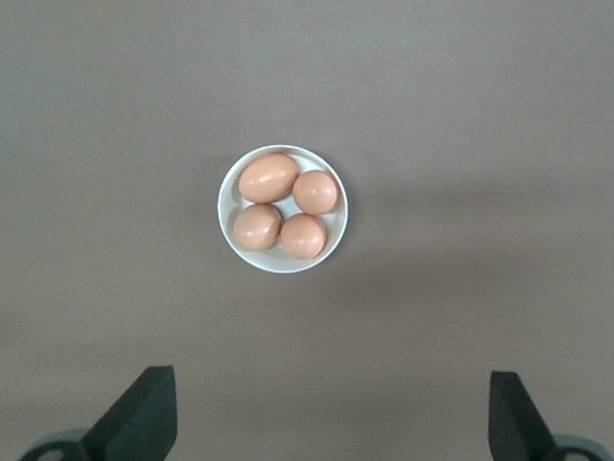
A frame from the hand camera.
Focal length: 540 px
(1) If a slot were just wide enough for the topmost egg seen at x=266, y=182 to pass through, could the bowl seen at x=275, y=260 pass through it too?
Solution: no
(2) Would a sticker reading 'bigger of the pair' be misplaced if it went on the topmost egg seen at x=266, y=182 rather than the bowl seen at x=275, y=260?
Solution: yes
